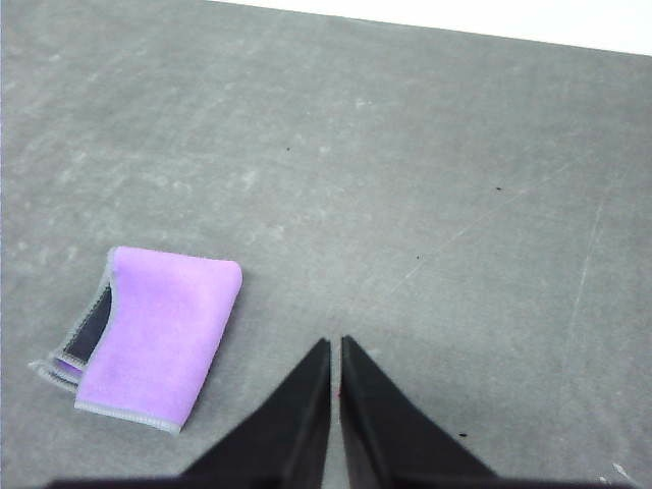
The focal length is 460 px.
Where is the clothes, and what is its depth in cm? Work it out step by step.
Position in the image: (157, 337)
Edges: (102, 414), (166, 253)
Apparent size = √((166 - 102)² + (414 - 253)²) = 173 px
Actual size ≈ 12.4 cm
Distance = focal length × actual size / apparent size = 460 × 12.4 / 173 = 33.0 cm
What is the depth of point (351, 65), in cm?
59.8
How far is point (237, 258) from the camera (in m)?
0.42
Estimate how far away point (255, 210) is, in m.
0.45
